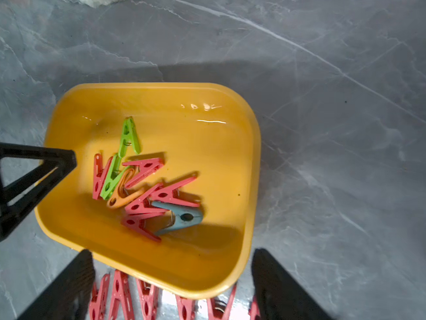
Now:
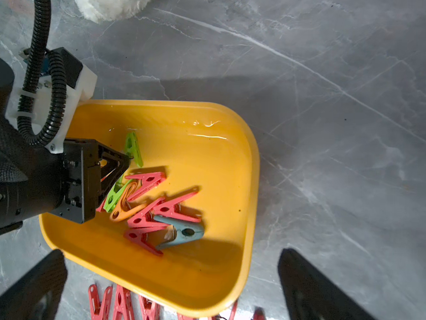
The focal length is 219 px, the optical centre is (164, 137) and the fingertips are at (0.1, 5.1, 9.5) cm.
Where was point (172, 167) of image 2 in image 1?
[170, 152]
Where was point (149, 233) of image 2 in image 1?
[147, 219]
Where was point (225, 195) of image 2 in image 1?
[224, 180]
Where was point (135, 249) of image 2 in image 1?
[133, 235]
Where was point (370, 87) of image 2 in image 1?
[370, 69]
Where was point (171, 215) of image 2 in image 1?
[169, 201]
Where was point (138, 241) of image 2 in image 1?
[136, 228]
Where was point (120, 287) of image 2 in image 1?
[118, 273]
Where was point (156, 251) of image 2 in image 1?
[154, 236]
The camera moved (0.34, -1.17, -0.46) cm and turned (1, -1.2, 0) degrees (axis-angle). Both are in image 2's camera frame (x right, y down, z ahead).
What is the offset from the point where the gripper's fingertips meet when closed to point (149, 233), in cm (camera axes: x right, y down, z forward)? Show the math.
Match in image 1: (147, 219)
Lens distortion: small, but non-square pixels can throw off triangulation
Estimated depth ≈ 25.3 cm
Right of the camera ≈ -1.7 cm
Down from the camera ≈ 10.3 cm
Offset = (right, down, depth) - fingertips = (-1.7, 10.3, 25.3) - (0.1, 5.1, 9.5) = (-1.8, 5.2, 15.8) cm
Between the fingers? no
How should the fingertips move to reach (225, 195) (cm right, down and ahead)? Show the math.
Match in image 1: (224, 180)
Lens distortion: small, but non-square pixels can throw off triangulation
Estimated depth ≈ 23.3 cm
Right of the camera ≈ 6.5 cm
Down from the camera ≈ 5.8 cm
Offset = (right, down, depth) - fingertips = (6.5, 5.8, 23.3) - (0.1, 5.1, 9.5) = (6.4, 0.7, 13.8) cm
Between the fingers? no
